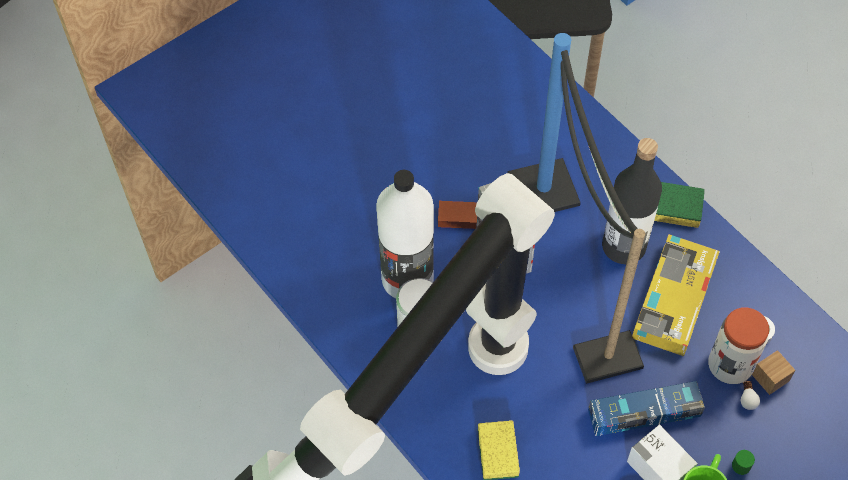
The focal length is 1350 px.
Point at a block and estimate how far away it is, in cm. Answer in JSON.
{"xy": [773, 372], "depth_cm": 215.1}
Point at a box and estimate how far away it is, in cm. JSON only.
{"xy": [660, 457], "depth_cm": 206.0}
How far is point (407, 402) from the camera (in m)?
2.18
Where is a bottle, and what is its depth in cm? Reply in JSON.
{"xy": [636, 201], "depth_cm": 213.5}
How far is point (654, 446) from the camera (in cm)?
206.9
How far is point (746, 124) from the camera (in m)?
3.35
